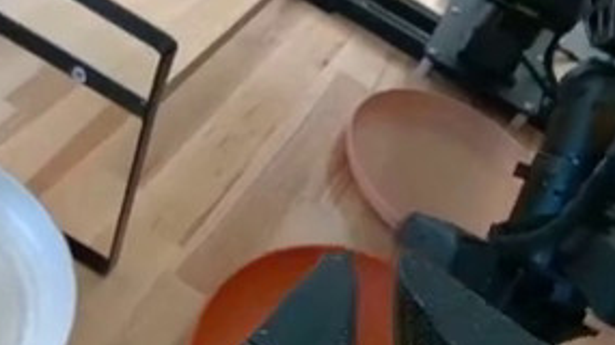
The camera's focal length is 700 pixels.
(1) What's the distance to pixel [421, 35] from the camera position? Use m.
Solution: 0.711 meters.
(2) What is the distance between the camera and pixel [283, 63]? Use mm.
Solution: 621 millimeters.
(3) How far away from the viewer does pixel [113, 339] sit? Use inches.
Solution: 15.3 inches.
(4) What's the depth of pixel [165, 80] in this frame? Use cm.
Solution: 30.6 centimeters.
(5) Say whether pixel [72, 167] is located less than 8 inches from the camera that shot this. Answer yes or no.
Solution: No.
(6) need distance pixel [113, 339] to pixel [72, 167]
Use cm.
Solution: 12.7 centimeters.
